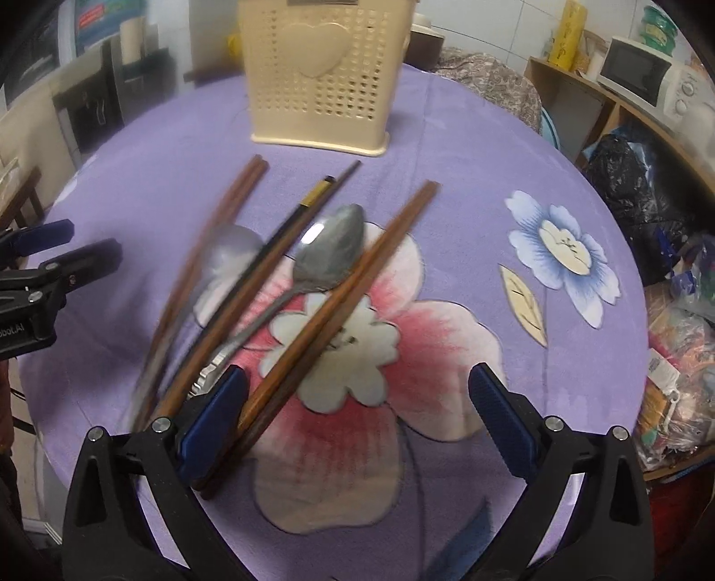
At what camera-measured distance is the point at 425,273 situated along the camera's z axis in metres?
0.157

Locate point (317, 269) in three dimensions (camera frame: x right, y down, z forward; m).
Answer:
(-0.020, -0.009, 0.138)

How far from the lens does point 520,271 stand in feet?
0.548

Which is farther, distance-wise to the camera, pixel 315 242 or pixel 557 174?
pixel 557 174

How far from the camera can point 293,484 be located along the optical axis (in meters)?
0.089

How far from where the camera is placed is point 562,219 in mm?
214

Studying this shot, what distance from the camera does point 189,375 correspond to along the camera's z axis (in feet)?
0.338

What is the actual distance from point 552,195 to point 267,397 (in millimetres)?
323

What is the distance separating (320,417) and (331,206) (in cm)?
13.3

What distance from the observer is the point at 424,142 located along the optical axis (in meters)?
0.253

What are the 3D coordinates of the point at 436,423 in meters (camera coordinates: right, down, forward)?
(0.035, 0.060, 0.110)

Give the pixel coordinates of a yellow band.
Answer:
(318, 191)

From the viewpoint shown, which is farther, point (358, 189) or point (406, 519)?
point (358, 189)

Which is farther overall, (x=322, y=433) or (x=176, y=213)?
(x=176, y=213)

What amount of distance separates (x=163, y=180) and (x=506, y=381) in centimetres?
29.9

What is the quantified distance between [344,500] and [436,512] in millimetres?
41

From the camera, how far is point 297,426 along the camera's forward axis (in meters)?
0.104

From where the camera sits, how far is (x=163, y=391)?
0.331 ft
